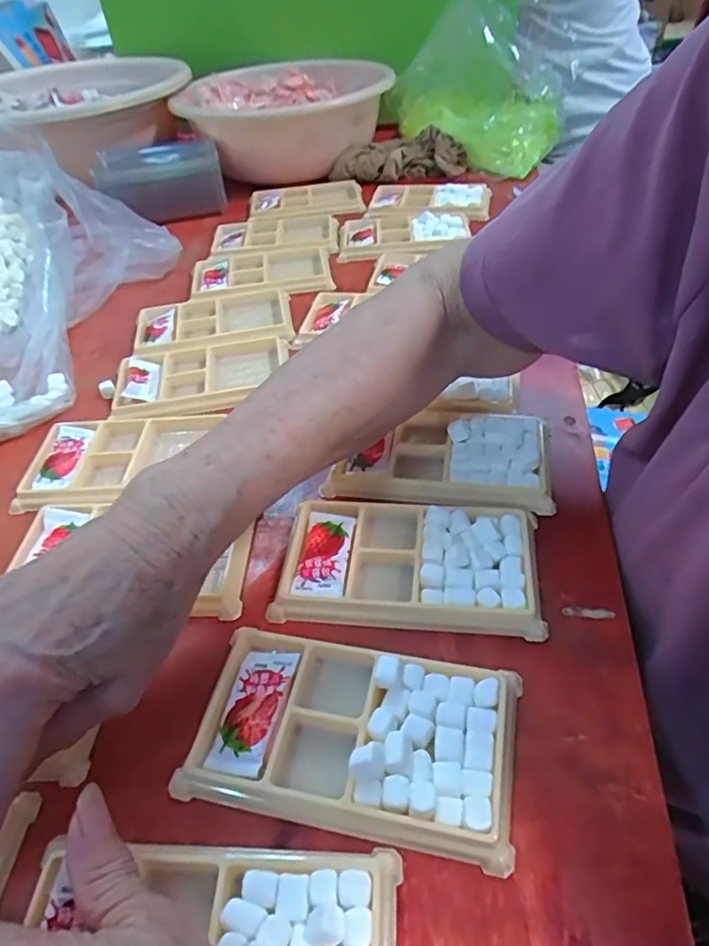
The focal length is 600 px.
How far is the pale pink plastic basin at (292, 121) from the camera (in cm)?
78.6
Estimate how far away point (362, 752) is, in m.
0.25
